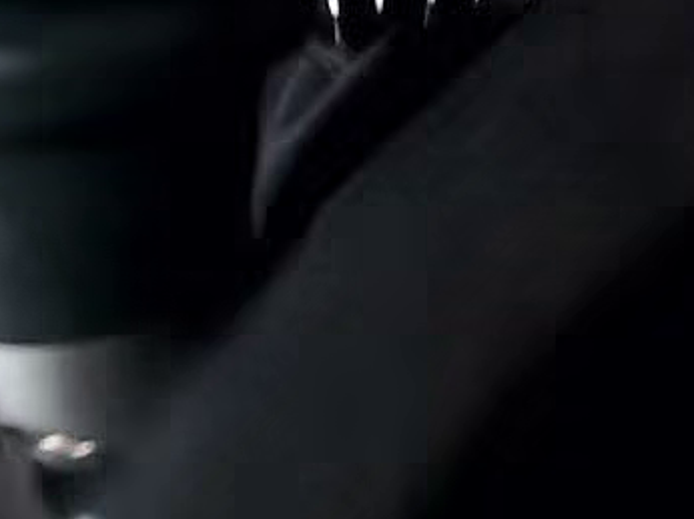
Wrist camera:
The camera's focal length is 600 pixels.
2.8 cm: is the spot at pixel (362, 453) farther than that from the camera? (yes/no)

yes

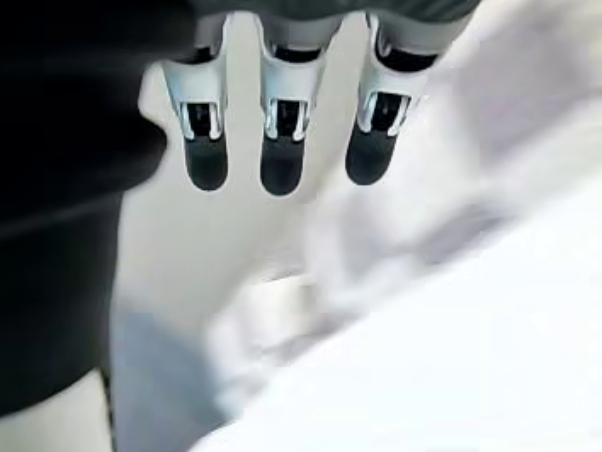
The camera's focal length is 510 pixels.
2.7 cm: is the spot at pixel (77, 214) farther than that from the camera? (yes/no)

yes

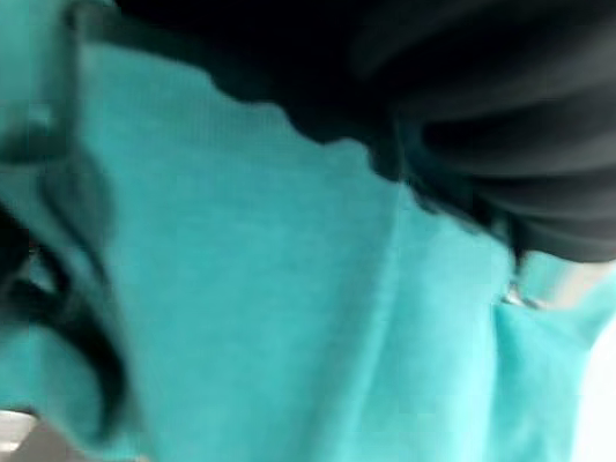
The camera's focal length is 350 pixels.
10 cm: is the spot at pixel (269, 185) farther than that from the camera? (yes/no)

no

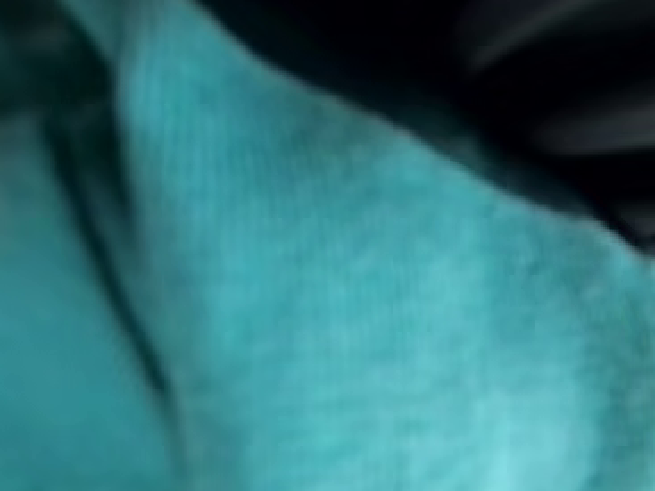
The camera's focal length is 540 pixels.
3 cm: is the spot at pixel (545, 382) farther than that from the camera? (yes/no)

yes

